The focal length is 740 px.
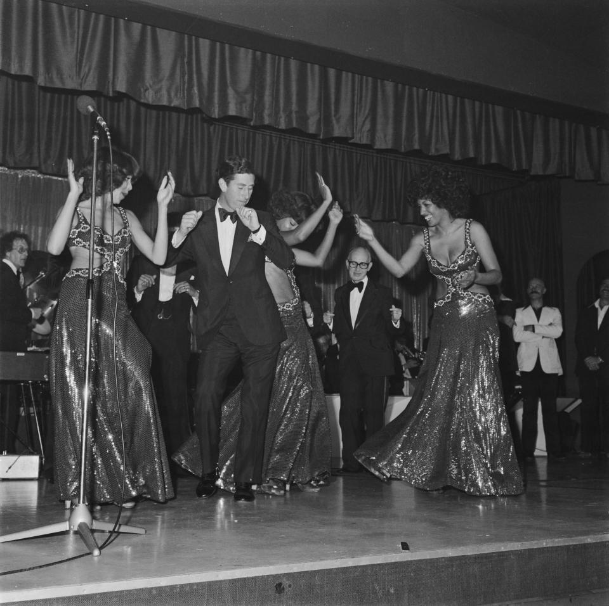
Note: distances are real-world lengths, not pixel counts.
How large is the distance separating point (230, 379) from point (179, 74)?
3.09 m

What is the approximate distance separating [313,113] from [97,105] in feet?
7.91

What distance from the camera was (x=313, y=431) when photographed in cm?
466

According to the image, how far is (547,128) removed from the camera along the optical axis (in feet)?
24.7

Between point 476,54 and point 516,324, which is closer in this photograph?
point 476,54

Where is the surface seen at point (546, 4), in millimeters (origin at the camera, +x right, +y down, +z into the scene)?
(2167, -2672, 6613)

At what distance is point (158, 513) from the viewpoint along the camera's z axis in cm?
355

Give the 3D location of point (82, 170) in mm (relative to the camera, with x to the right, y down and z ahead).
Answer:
(-1139, -678, 3785)

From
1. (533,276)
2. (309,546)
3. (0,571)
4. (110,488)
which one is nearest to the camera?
(0,571)

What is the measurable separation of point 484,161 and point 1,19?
443cm

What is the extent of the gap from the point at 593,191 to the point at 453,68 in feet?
12.4

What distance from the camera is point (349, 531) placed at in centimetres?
314

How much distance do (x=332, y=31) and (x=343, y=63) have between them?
0.33 m

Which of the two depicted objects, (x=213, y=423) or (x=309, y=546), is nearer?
(x=309, y=546)

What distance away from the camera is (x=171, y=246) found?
13.5 feet

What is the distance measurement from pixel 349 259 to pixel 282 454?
7.79ft

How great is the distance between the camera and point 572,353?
31.7 ft

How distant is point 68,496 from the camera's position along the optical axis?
3.61 meters

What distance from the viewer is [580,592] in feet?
9.99

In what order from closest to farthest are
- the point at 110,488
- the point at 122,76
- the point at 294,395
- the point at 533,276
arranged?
the point at 110,488
the point at 294,395
the point at 122,76
the point at 533,276

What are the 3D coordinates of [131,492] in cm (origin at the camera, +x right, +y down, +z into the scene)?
(-87, 95, 370)

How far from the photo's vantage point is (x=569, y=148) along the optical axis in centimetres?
766
